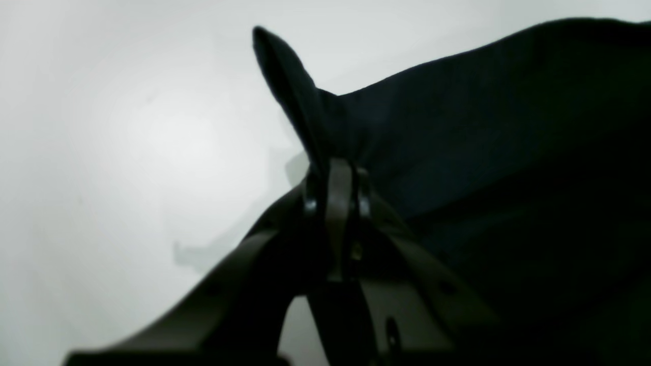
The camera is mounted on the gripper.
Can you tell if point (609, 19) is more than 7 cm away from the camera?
yes

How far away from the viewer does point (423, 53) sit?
20.4 cm

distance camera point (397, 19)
21.2 cm

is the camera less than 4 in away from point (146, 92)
no

